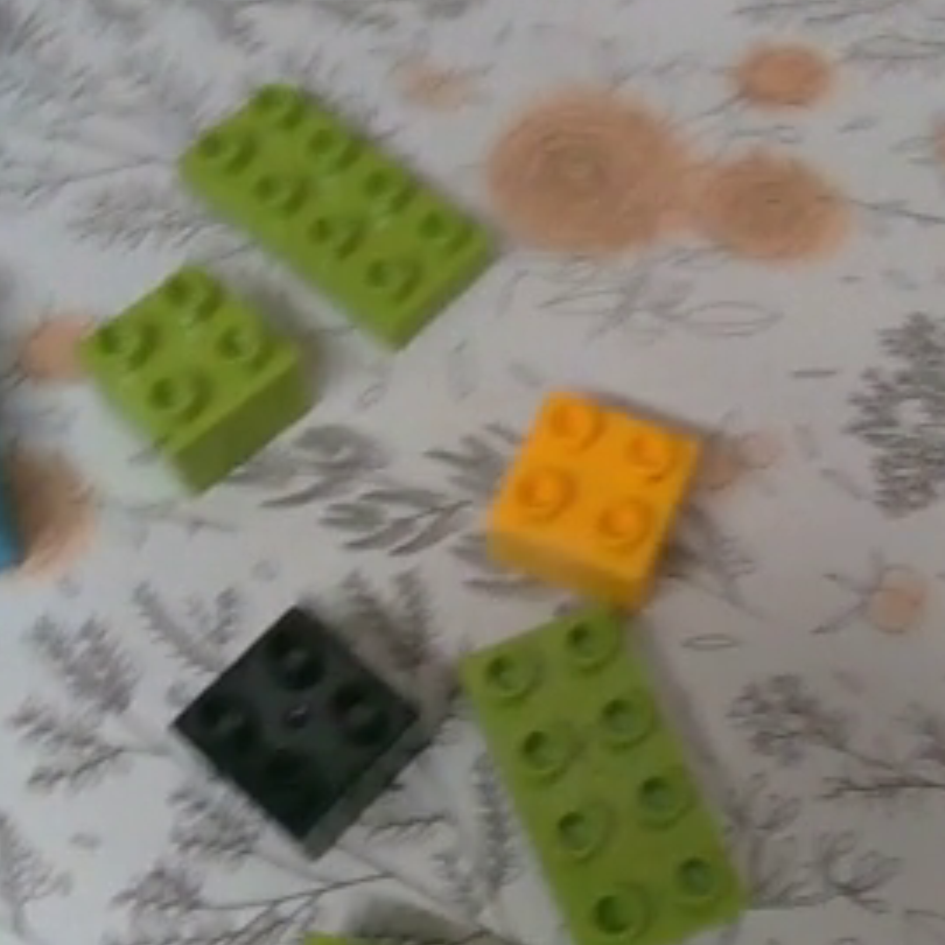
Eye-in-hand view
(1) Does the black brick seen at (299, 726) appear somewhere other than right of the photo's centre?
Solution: Yes
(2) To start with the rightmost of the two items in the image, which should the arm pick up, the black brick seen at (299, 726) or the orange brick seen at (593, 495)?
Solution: The orange brick
